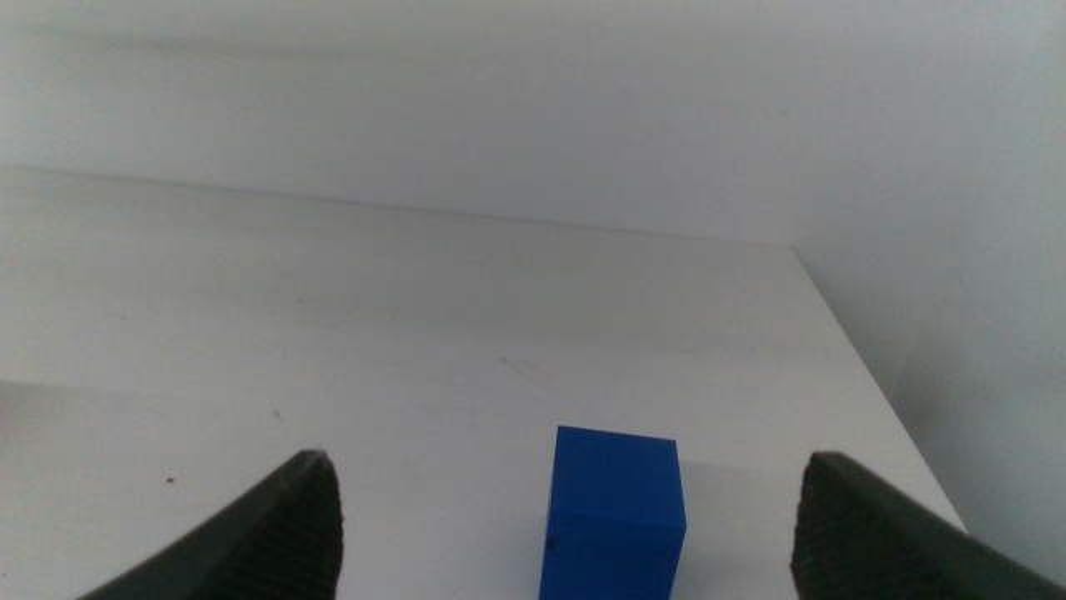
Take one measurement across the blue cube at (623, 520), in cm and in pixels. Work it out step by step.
Physical size: about 4.7 cm
Opposite edges: (549, 512), (685, 527)
Size in pixels = sqrt((685 - 549)^2 + (527 - 512)^2) = 137 px
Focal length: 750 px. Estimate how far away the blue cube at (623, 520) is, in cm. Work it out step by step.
Depth = focal length * physical size / size in pixels = 750 * 4.7 / 137 = 25.7 cm
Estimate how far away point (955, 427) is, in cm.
62.1
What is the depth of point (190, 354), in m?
0.42
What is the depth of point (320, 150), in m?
0.64
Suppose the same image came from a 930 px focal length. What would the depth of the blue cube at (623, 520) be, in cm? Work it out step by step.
Depth = focal length * physical size / size in pixels = 930 * 4.7 / 137 = 31.9 cm
